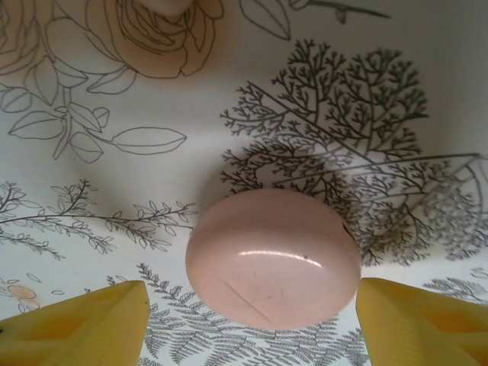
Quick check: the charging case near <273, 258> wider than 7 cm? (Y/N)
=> N.
